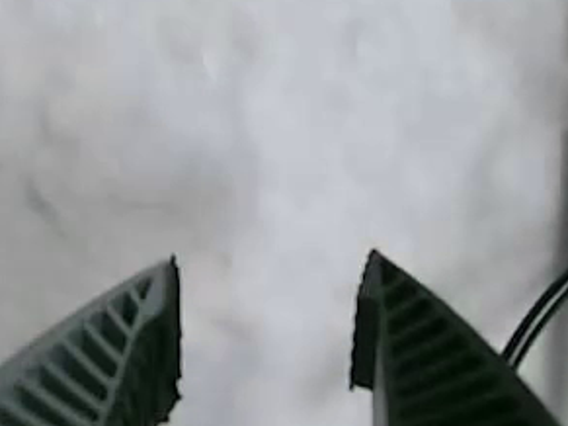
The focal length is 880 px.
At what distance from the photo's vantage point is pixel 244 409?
16.0 centimetres

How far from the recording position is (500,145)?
0.15 metres

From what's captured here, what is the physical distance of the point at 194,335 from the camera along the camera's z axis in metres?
0.16

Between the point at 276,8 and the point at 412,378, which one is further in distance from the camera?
the point at 276,8

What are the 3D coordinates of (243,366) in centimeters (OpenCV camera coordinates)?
(-0.7, 2.7, 15.9)

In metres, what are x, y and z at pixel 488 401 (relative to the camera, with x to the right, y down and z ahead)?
(0.022, 0.020, 0.098)

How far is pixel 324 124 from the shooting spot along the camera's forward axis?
153mm

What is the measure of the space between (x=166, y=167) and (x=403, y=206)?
0.04 meters

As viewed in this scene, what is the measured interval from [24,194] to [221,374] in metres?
0.05

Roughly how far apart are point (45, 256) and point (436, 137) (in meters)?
0.07

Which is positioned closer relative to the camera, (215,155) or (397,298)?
(397,298)

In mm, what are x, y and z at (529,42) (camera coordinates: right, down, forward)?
(42, -29, 151)

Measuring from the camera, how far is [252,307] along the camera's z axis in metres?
0.16

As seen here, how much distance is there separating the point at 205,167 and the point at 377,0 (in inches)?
1.63

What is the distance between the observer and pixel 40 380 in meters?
0.10

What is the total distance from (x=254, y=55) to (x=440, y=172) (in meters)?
0.04

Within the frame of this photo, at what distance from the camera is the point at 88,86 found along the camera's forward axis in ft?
0.50

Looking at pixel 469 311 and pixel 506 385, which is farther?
pixel 469 311

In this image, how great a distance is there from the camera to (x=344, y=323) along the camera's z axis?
0.519 ft

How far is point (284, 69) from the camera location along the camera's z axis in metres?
0.15

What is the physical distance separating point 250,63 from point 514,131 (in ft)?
0.15
